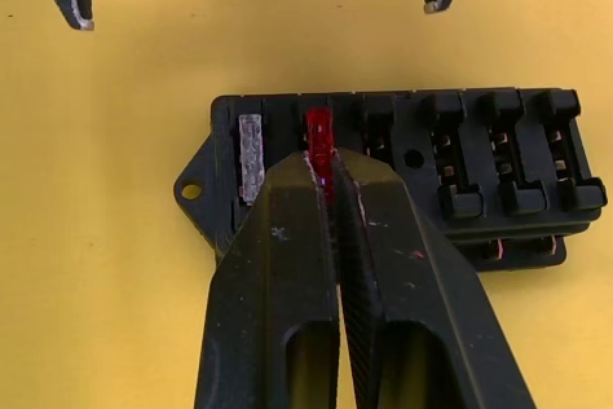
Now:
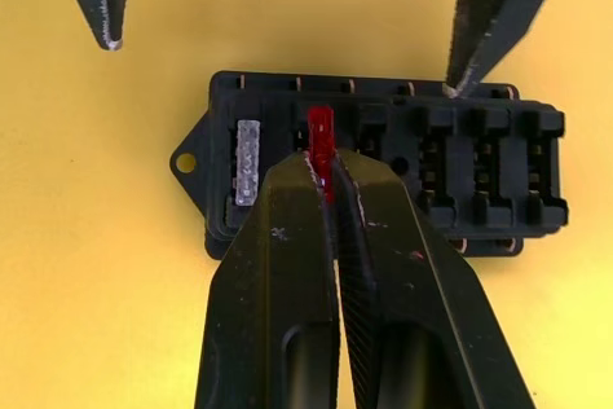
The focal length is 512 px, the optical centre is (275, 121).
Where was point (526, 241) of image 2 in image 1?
[569, 239]
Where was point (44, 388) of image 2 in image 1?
out of view
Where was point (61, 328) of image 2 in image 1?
out of view
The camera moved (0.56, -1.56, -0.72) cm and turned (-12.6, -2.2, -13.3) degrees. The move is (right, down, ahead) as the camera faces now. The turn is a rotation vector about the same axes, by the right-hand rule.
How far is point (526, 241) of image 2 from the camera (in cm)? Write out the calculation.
Match in image 1: (569, 239)
Lens distortion: small
With the camera's turn undone = (569, 239) rotated by (12.6, 2.2, 13.3) degrees = (561, 192)
Disparity in y = 192 - 241 = -49 px
Pixels from centre = 192 - 121 = 71 px
Depth = (focal length * move down - pixels from centre * move ahead) / disparity = (512 * (-1.56) - 71 * (-0.72)) / (-49) = (-798.72 - (-51.12)) / (-49) = -747.6 / (-49) = 15.3 cm
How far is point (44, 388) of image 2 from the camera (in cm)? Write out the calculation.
Match in image 1: out of view, so can't triangulate
Estimated depth ≈ 12.7 cm
